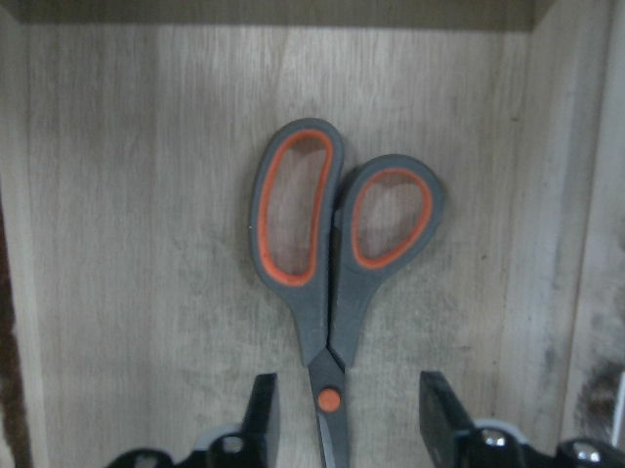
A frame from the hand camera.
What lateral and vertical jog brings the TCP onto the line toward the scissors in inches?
0.2 to the left, 1.1 up
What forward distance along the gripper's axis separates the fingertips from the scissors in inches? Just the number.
1.4
